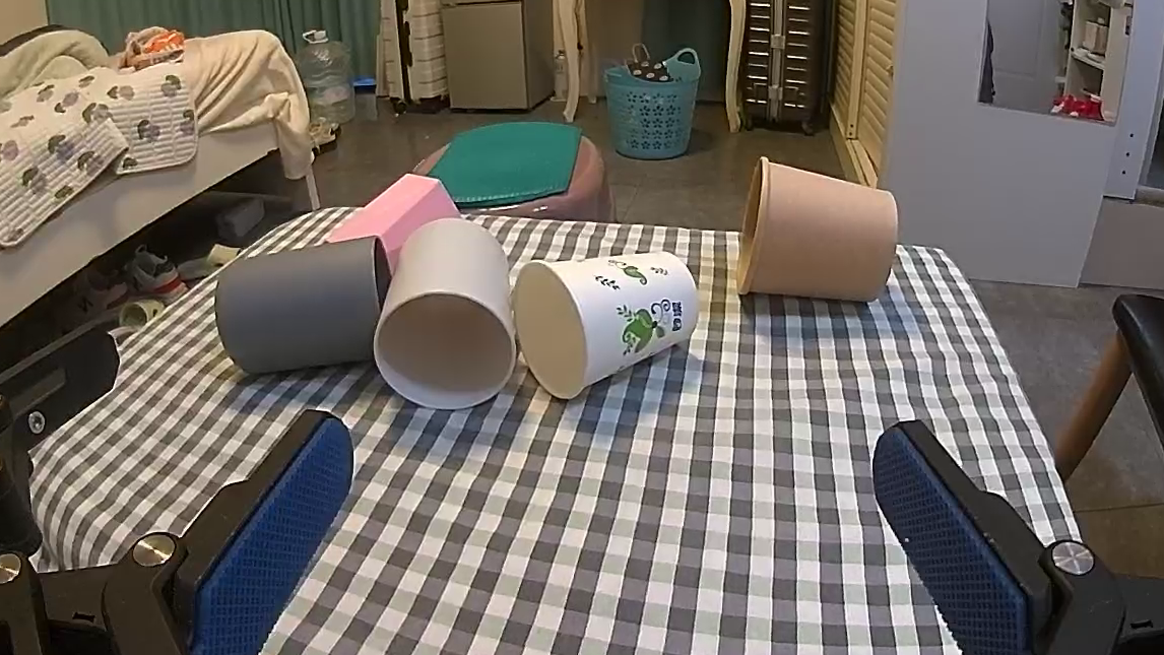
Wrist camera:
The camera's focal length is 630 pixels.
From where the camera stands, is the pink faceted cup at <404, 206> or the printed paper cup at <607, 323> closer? printed paper cup
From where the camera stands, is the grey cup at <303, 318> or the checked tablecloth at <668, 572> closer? checked tablecloth
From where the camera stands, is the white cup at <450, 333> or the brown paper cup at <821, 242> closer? white cup
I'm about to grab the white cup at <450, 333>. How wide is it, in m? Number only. 0.064
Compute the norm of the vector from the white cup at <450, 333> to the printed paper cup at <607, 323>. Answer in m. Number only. 0.077
